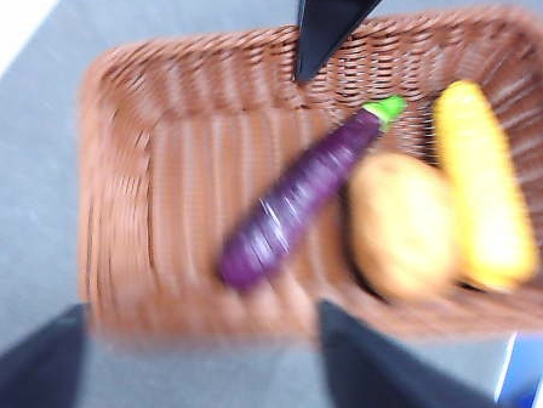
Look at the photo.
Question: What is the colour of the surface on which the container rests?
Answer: The surface is grey.

Question: Exercise: find the lateral displacement from the fingertips to the corn cob at <484, 181>. Use millimetres. A rough figure will do.
Answer: right by 181

Question: How far does the hand need to go straight ahead to be even with the corn cob at <484, 181>, in millimetres? A rough figure will do. Leave out the unit.
Answer: 223

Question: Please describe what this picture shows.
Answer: The picture shows a slightly blurred view of a brown woven basket holding a purple eggplant with a green cap, a rounded yellowish item and a yellow corn cob, with dark gripper parts at the edges of the frame.

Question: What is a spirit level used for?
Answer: A spirit level is used to check whether a surface is perfectly horizontal or vertical.

Question: How far must the fingertips go to be at the purple eggplant at <296, 199>, in millimetres? A rough figure will do. Leave out the unit.
Answer: 250

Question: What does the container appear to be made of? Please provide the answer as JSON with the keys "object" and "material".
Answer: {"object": "container", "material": "woven wicker or a wicker-like material"}

